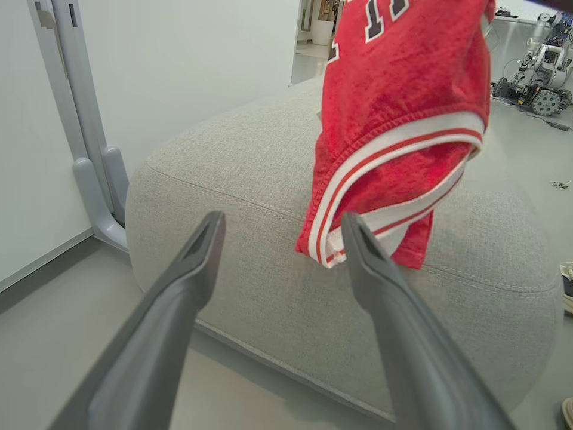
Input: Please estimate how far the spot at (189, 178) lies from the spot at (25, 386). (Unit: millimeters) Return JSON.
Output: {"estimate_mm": 426}
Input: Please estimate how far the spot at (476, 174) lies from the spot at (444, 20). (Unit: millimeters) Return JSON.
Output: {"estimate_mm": 296}
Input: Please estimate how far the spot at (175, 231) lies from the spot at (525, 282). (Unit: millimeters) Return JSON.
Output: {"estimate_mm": 372}
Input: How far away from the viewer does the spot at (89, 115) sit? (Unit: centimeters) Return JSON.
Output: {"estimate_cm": 54.0}
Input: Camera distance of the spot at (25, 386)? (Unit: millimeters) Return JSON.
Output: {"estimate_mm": 423}
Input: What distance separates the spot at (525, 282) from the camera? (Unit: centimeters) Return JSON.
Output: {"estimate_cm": 27.6}
